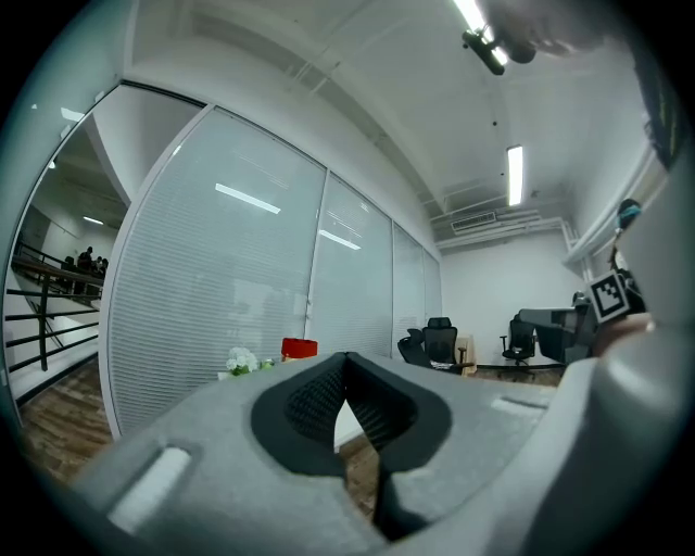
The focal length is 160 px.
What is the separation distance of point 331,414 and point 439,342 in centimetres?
258.9

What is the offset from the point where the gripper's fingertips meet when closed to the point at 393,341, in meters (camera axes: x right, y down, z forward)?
(0.519, 0.695, 1.640)

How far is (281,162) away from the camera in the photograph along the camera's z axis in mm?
1023

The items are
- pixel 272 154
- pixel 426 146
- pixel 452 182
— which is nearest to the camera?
pixel 272 154

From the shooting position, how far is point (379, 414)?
69 millimetres

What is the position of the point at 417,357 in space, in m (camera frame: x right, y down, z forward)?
(0.674, 0.788, 1.405)

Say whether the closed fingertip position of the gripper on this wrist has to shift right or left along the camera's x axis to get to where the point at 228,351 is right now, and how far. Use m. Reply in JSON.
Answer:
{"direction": "left", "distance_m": 0.617}

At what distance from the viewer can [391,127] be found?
167.9 centimetres

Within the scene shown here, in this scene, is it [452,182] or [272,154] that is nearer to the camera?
[272,154]

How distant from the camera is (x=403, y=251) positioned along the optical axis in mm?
2188

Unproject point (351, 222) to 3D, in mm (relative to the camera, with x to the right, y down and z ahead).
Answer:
(37, -502, 1479)

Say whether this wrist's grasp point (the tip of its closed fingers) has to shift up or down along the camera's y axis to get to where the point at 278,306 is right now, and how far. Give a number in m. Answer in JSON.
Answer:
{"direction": "down", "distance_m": 0.132}

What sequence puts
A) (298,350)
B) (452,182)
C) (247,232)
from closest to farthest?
(298,350) → (247,232) → (452,182)

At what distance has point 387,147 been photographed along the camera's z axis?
6.975 ft

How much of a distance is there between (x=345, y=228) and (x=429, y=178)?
220.2 centimetres

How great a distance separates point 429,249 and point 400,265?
1416mm

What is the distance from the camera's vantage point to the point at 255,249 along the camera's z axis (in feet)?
2.844

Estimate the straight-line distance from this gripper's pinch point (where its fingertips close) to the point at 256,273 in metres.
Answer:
0.912

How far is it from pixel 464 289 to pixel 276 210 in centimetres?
380.4

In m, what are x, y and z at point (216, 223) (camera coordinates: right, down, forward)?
(-0.697, -0.282, 0.717)

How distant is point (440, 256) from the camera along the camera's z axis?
3.601 metres

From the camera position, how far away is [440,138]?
70.35 inches

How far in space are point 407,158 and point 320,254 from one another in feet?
7.188

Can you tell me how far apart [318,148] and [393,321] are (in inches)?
77.27

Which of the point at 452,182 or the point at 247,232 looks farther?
the point at 452,182

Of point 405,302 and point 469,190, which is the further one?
point 469,190

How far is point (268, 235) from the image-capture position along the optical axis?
0.929 metres
